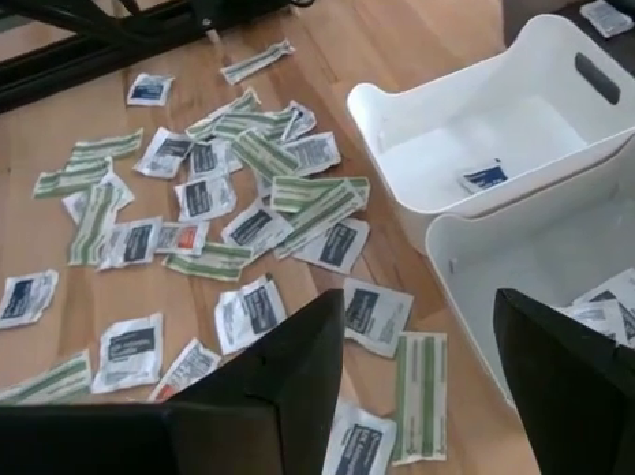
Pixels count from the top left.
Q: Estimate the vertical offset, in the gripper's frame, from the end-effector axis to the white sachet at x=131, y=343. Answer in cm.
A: down by 15.2 cm
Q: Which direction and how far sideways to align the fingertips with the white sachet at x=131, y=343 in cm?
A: left by 21.1 cm
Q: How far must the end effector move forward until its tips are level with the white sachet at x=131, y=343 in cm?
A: 19.7 cm
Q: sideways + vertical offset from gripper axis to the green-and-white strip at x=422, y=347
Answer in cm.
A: right by 1.7 cm, down by 13.6 cm
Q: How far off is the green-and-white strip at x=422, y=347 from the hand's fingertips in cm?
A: 21.9 cm
